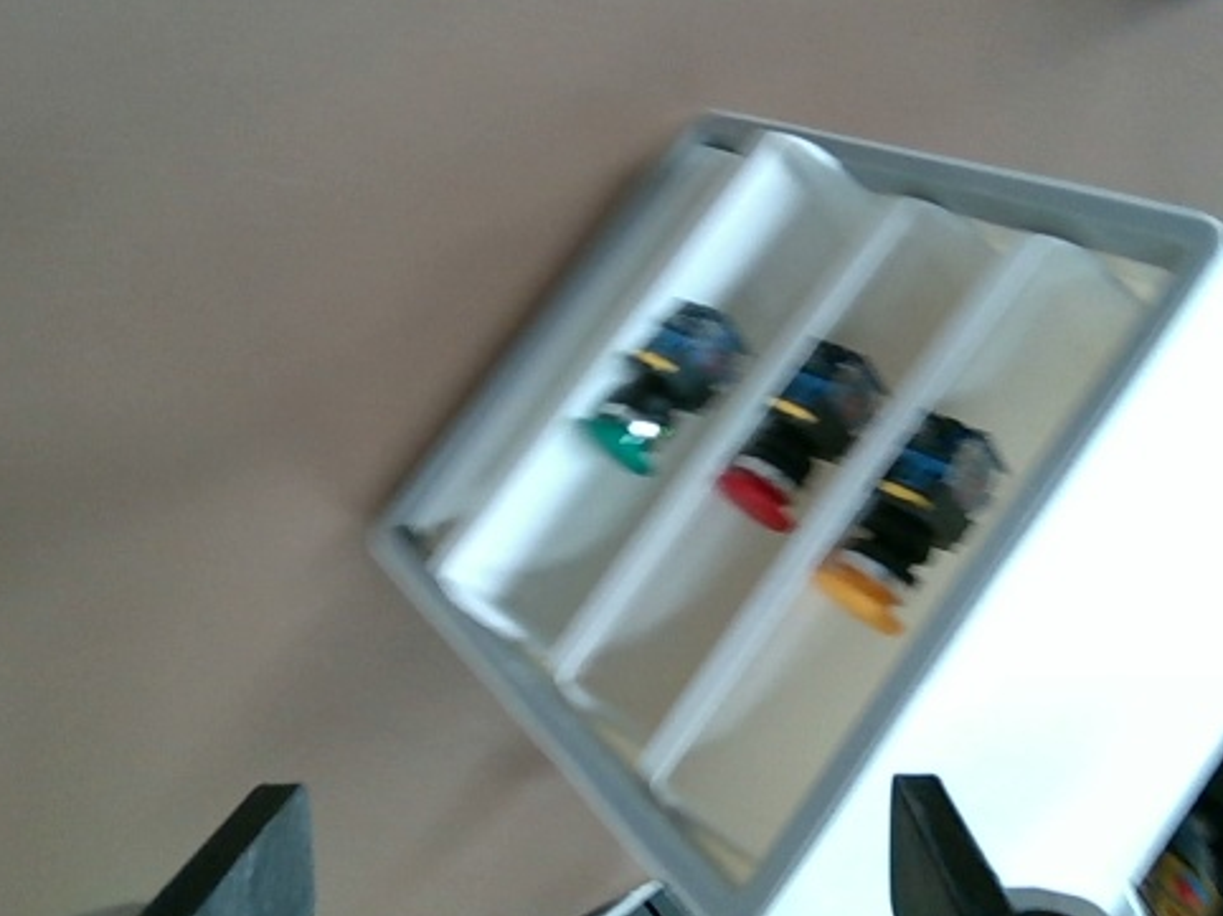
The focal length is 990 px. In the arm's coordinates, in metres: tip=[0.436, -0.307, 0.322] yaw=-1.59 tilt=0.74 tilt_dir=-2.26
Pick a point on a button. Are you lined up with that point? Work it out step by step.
Button: pixel (869, 587)
Where the gripper would land if lowered vertically: (165, 265)
Error right in the image ≈ 0.163 m
Error up in the image ≈ -0.091 m
Image right, in the arm's axes = (cos(yaw), sin(yaw)) = (cos(-1.59), sin(-1.59)) = (-0.019, -1.000)
Image up, in the arm's axes = (-sin(yaw), cos(yaw)) = (1.000, -0.019)
Move = error right × image right + error up × image up = 0.163 × (-0.019, -1.000) + (-0.091) × (1.000, -0.019) = (-0.094, -0.161) m
New position = tip + move = (0.436, -0.307) + (-0.094, -0.161) = (0.342, -0.468) m
Length of the move = √((-0.094)² + (-0.161)²) = 0.186 m
Lined up (within 0.02 m)? 0.186 ≥ 0.02, so no
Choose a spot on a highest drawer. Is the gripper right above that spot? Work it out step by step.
Highest drawer: pixel (1006, 356)
Where the gripper would land if lowered vertically: (165, 265)
Error right in the image ≈ 0.248 m
Error up in the image ≈ -0.030 m
Image right, in the arm's axes = (cos(yaw), sin(yaw)) = (cos(-1.59), sin(-1.59)) = (-0.019, -1.000)
Image up, in the arm's axes = (-sin(yaw), cos(yaw)) = (1.000, -0.019)
Move = error right × image right + error up × image up = 0.248 × (-0.019, -1.000) + (-0.030) × (1.000, -0.019) = (-0.035, -0.247) m
New position = tip + move = (0.436, -0.307) + (-0.035, -0.247) = (0.401, -0.554) m
Length of the move = √((-0.035)² + (-0.247)²) = 0.249 m
Lined up (within 0.02 m)? 0.249 ≥ 0.02, so no
